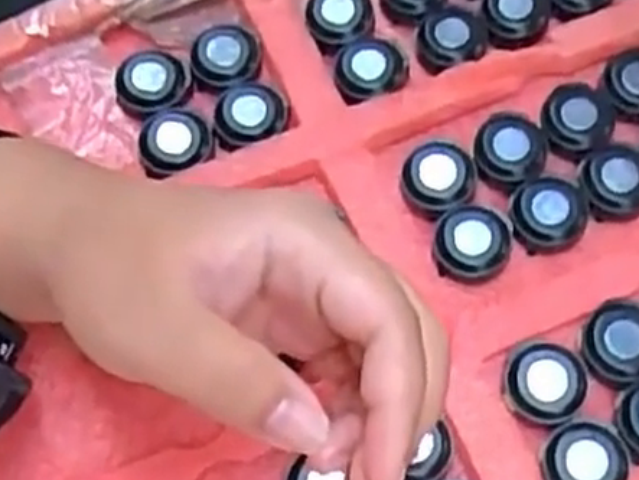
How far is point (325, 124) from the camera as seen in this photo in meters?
0.41

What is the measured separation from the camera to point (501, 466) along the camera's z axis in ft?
1.14

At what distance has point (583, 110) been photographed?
0.41 m

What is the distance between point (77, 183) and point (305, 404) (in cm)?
10.7

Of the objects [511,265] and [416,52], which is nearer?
[511,265]

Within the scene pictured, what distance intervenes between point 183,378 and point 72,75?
0.734 ft

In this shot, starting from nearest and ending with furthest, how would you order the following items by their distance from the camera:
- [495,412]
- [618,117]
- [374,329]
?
[374,329]
[495,412]
[618,117]

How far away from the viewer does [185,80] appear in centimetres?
42.9

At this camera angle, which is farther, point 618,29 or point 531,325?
point 618,29

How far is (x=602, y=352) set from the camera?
1.183 ft

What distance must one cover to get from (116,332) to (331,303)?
55mm

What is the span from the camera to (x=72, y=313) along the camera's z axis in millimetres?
270

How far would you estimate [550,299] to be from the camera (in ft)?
1.25

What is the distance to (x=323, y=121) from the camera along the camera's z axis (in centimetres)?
41.2

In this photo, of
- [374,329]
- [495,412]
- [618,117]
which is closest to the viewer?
[374,329]

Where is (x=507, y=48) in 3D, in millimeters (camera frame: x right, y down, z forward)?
(78, -80, 424)

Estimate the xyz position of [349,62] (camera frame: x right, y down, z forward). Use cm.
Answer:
(1.3, -7.4, 42.4)

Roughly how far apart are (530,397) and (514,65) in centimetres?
14.2

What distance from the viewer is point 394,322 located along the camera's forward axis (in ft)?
0.86

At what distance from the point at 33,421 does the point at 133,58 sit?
6.07 inches

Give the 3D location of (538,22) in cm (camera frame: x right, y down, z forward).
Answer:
(9.3, -9.2, 43.0)

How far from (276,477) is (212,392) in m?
0.12

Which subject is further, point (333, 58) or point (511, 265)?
point (333, 58)
